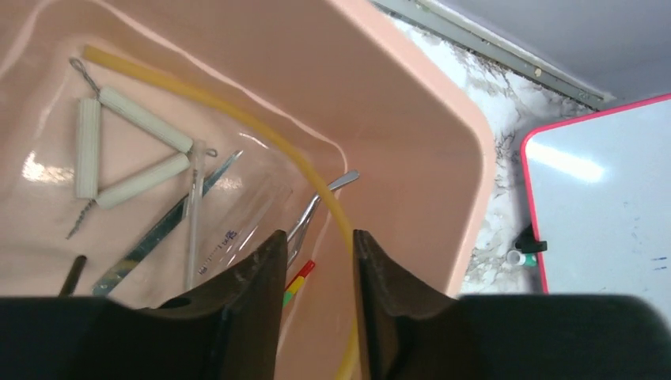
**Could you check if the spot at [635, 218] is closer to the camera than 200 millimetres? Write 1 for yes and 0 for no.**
0

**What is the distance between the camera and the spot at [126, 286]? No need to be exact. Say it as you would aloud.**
two hundred eight millimetres

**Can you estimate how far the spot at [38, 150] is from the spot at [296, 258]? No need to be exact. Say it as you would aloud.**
one hundred fifty-eight millimetres

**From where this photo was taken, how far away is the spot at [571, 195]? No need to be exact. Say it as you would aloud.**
four hundred twenty-three millimetres

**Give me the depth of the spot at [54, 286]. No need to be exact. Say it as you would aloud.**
one hundred eighty-nine millimetres

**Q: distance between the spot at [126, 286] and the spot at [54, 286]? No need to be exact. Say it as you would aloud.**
thirty-five millimetres

